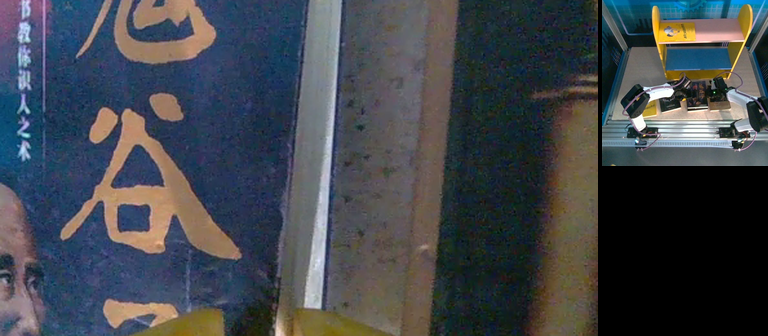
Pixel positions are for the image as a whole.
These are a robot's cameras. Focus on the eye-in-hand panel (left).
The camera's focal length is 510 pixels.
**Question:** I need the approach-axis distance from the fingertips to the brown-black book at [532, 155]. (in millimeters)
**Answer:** About 9 mm

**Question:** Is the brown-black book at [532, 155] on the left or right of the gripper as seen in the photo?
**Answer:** Right

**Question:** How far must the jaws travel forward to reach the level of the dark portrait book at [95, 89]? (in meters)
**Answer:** About 0.032 m

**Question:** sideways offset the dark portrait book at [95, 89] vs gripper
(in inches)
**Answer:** Left 1.3 in

